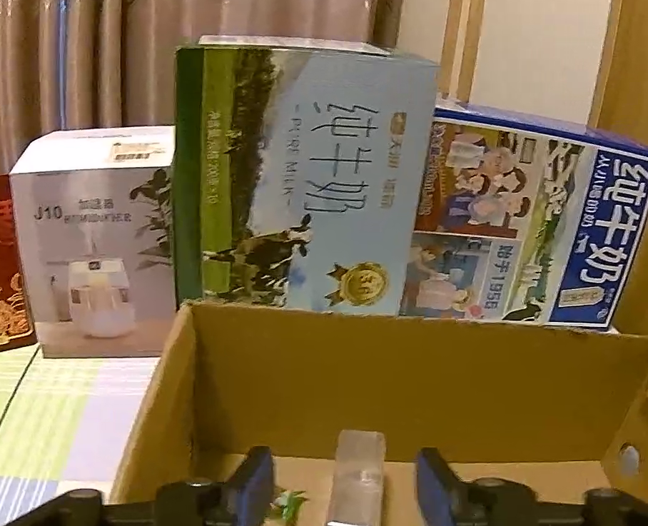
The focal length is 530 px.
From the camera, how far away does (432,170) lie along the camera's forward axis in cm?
48.5

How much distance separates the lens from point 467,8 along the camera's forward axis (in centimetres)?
85.8

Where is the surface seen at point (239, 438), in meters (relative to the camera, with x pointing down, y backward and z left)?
(0.125, -0.365, 0.062)

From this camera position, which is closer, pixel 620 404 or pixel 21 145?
pixel 620 404

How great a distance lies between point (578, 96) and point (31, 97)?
1.23 meters

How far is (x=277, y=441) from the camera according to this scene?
367 millimetres

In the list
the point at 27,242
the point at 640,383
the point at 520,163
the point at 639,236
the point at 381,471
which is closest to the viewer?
the point at 381,471

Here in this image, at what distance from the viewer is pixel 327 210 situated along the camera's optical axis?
0.44 metres

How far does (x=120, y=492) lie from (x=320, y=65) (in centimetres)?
31.7

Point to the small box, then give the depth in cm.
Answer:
[356, 512], 27.7 cm

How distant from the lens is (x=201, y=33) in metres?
1.21

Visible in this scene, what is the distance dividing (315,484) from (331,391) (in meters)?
0.07

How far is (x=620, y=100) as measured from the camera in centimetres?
57.0

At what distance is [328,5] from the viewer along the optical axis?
124.9 centimetres

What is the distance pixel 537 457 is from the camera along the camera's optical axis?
383 mm

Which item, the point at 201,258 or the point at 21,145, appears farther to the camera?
the point at 21,145

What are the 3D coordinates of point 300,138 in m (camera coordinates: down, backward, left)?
(-0.097, -0.407, 0.018)

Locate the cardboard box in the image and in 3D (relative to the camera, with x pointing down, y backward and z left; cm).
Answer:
[405,377], at (7.4, -34.1, -5.3)

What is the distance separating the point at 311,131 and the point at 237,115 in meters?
0.06
